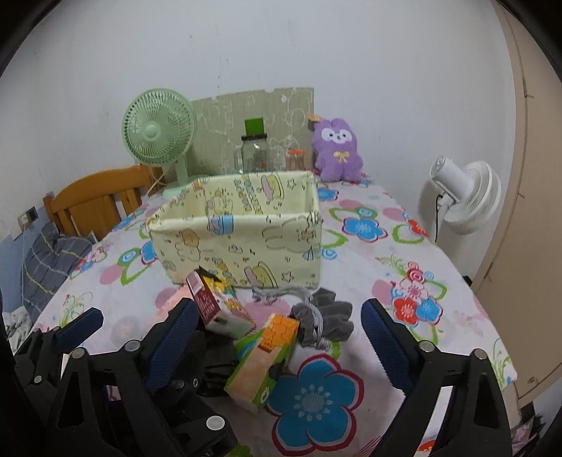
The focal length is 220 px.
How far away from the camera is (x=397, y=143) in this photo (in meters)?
0.628

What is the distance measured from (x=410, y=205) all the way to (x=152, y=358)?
3.006 ft

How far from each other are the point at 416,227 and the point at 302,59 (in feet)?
1.926

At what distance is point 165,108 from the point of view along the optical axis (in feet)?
1.285

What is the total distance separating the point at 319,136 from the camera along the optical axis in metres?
0.564

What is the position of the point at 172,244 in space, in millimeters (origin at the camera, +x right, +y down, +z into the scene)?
(-118, 4, 220)

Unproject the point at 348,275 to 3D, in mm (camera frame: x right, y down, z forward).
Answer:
(87, 43, 262)

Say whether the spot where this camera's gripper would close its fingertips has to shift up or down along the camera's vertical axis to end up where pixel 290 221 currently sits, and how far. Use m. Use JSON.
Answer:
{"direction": "up", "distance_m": 0.054}

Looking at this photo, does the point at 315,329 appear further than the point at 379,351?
Yes

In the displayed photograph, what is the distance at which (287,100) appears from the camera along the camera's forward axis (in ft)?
1.883

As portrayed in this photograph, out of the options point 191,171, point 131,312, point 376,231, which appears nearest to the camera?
point 131,312

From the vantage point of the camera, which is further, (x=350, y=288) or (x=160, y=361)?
(x=350, y=288)

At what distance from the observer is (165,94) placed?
0.380m

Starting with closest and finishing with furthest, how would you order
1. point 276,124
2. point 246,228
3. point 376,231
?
point 246,228 → point 376,231 → point 276,124

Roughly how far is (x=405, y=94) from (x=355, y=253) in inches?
25.88

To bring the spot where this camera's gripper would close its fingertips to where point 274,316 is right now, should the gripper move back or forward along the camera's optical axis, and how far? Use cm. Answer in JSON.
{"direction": "forward", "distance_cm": 2.7}

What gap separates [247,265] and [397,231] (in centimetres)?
26.7

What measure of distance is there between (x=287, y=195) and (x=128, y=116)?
48.1 cm

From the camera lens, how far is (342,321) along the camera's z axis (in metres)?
0.175

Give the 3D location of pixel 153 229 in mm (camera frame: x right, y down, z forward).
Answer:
(-137, -12, 208)

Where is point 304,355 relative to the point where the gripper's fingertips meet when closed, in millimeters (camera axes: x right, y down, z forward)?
(21, 68, 48)

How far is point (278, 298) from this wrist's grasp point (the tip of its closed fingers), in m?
0.113

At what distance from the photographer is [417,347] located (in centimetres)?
6.5

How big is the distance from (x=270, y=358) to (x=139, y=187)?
33.59 inches

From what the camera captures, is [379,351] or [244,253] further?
[244,253]

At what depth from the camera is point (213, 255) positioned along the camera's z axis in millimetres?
227

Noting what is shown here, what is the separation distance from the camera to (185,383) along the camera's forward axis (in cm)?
7.5
